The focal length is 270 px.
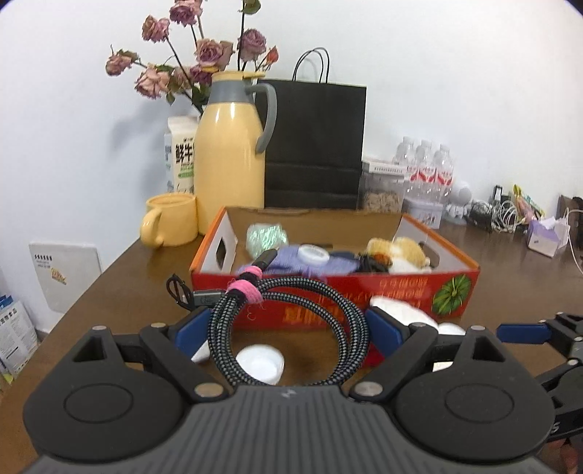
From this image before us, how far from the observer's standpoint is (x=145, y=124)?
64.5 centimetres

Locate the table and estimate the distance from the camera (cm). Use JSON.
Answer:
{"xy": [510, 277], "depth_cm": 40.3}

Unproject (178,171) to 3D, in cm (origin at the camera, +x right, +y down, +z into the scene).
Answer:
(-23.5, -15.2, 52.8)

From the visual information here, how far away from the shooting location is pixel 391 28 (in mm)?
558

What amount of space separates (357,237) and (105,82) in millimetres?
837

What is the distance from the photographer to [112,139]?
0.650 m

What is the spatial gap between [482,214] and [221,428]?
0.911 metres

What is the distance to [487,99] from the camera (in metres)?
0.631

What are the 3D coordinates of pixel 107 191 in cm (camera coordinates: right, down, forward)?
(-57.3, -16.5, 70.9)

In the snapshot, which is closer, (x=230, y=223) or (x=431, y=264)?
(x=431, y=264)

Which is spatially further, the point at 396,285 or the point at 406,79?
the point at 406,79

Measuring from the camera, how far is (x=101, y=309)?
276mm

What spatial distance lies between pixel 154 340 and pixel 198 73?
1.727 ft

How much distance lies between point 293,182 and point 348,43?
0.431 metres

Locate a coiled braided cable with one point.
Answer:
(292,328)

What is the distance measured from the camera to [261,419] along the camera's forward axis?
4.9 centimetres

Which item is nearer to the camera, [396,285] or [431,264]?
[396,285]

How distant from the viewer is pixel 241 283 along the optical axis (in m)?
0.161

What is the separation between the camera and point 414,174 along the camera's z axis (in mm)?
682

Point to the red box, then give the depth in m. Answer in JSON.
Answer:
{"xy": [383, 295], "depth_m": 0.265}
